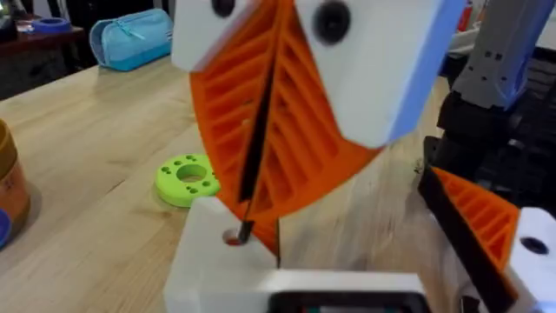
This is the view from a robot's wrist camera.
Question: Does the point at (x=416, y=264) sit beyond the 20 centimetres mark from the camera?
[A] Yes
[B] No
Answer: A

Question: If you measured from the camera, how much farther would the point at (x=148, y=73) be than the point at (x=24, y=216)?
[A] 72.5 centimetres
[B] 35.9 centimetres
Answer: B

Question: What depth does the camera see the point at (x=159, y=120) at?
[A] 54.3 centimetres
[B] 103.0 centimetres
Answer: A

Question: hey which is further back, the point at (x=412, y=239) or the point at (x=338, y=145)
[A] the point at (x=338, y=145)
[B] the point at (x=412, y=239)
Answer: B

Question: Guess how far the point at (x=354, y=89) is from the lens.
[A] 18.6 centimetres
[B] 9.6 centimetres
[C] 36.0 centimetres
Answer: B

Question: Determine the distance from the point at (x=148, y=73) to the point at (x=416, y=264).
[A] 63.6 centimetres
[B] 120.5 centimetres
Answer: A

